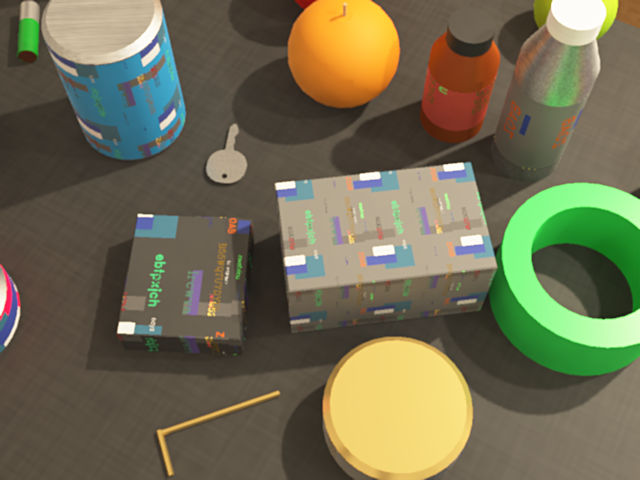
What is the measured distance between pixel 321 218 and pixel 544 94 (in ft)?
0.503

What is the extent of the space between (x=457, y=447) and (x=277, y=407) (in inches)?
4.41

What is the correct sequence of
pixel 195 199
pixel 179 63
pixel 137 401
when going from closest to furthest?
pixel 137 401 → pixel 195 199 → pixel 179 63

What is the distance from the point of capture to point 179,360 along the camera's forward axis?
20.76 inches

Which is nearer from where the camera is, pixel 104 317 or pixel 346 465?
pixel 346 465

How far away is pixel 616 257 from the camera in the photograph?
0.554m

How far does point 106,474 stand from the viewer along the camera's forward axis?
0.494m

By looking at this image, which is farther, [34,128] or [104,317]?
[34,128]

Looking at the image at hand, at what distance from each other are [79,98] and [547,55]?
29.1 centimetres

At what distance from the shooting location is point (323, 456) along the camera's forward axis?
49.9cm

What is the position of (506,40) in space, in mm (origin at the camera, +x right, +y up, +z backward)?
(143, 153, -651)

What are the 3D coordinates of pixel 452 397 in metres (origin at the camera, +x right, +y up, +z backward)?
(0.075, -0.089, -0.480)

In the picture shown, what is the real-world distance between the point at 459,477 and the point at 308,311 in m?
0.131

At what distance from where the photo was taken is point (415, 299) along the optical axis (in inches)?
20.22

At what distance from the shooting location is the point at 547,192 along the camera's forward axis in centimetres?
52.9

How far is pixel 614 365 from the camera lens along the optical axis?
512mm

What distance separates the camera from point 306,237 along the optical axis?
19.59 inches
